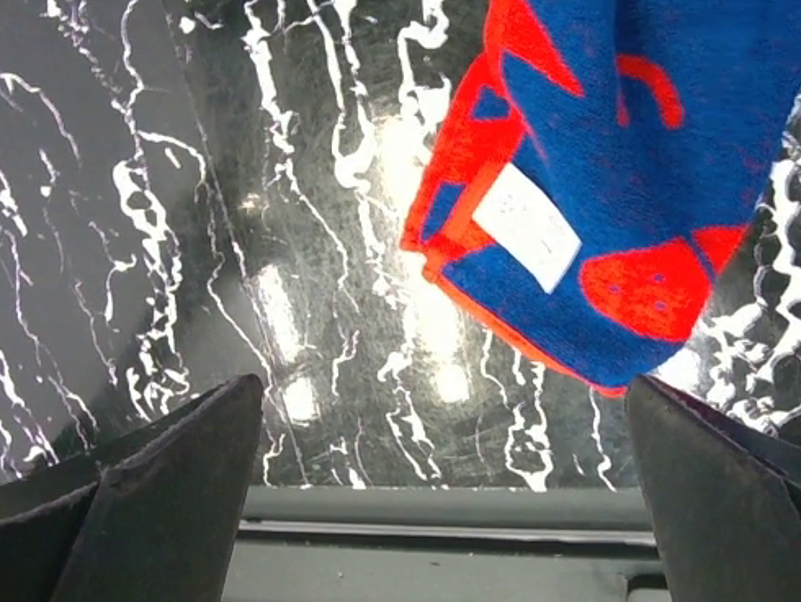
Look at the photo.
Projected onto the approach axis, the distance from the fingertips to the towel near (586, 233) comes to four inches.
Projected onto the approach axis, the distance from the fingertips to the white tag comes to five inches.
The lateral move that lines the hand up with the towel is two inches right.
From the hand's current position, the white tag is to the right.
